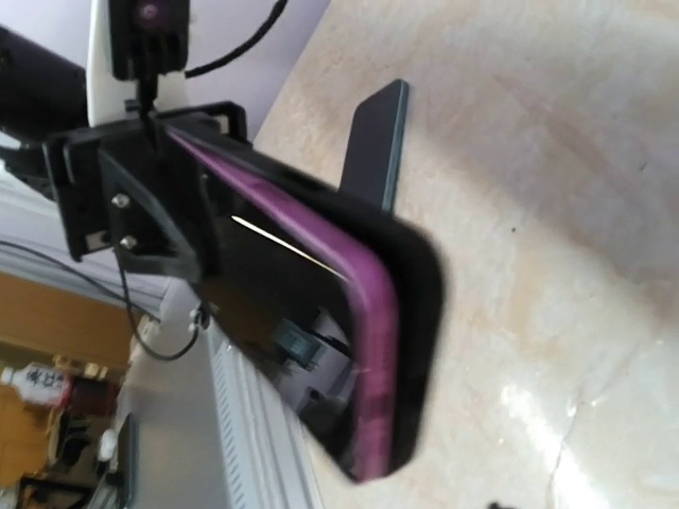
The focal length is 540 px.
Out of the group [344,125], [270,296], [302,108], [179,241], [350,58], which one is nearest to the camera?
[270,296]

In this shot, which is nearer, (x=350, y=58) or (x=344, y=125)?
(x=344, y=125)

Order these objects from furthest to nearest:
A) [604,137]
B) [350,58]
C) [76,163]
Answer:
[350,58], [604,137], [76,163]

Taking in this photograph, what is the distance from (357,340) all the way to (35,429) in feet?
20.945

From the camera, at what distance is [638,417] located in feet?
0.667

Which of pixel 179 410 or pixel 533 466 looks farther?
pixel 179 410

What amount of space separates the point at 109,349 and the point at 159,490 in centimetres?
116.3

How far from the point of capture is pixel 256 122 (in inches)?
31.59

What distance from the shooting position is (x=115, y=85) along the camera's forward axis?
236 mm

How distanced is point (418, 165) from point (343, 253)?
0.298 m

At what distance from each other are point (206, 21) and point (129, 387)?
0.648 m

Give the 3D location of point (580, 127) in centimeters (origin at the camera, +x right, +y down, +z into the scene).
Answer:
(13.4, -6.9, 27.5)

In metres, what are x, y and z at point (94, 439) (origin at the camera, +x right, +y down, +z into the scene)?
(-1.514, 1.169, 3.158)

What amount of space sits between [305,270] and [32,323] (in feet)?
5.720

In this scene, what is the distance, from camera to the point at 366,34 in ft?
1.808

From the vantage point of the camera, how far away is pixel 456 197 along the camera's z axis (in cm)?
35.0

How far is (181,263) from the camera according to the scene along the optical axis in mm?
202

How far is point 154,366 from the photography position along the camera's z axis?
2.759 feet

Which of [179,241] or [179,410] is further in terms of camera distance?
[179,410]

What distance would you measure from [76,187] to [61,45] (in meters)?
0.551

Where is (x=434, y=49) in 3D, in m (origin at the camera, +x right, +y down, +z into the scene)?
(0.083, -0.170, 0.427)

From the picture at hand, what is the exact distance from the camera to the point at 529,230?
28.7cm

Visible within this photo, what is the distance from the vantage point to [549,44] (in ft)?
1.025
